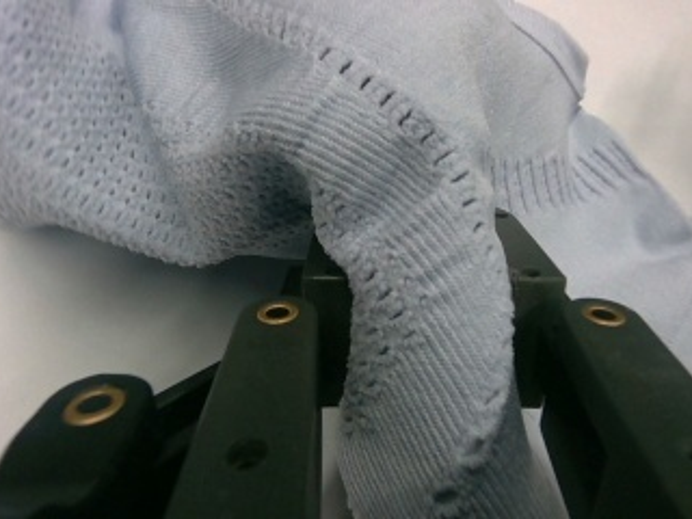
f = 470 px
Operator: From where this photo was taken, how far away is point (340,310)?
Robot: about 8.2 cm
Operator: Can you tell how far point (318,271) is from the camera?
Robot: about 8.3 cm
Operator: In three-dimensional space, how far apart are point (318,271) and point (206,206)?
Robot: about 2.6 cm
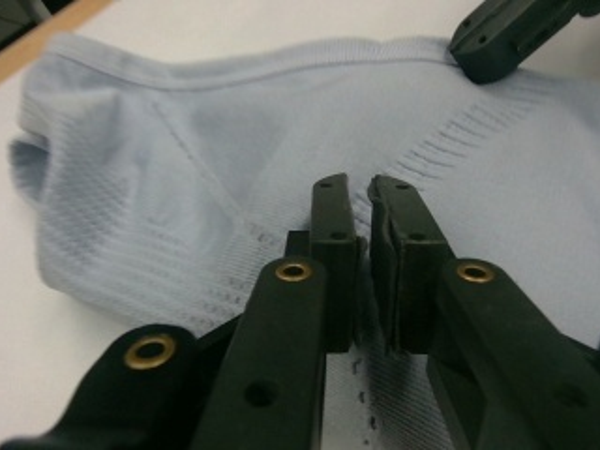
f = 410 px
Operator: From where this photo was taken, how far away is point (233,265)?
Robot: about 10.4 cm
Operator: Can you tell how far point (47,122) is from the camera?
Robot: about 16.6 cm
Operator: In three-dimensional space, how far apart are point (135,302) and point (233,265)?
Robot: about 3.2 cm
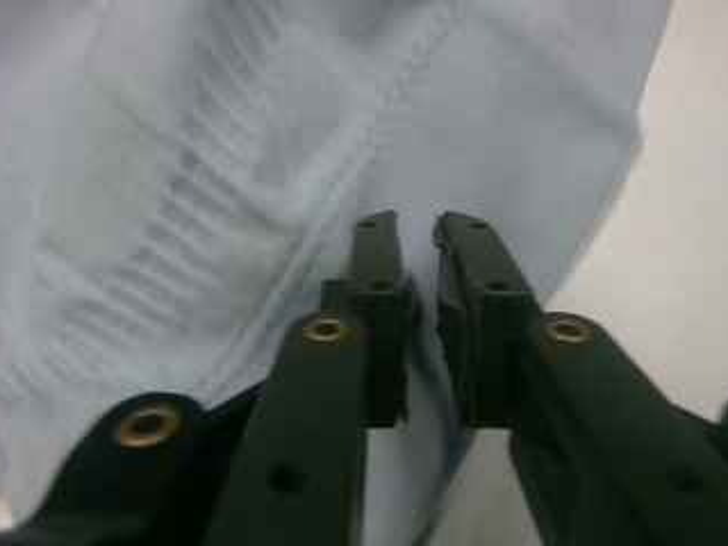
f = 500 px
Operator: From where this photo was taken, how far away is point (658,55)?
Robot: about 15.4 cm
Operator: Can you tell how far point (210,469) is from the camera?
Robot: about 6.2 cm
Operator: In three-dimensional space, how far apart are point (265,76) and point (210,469)?
Robot: about 11.6 cm
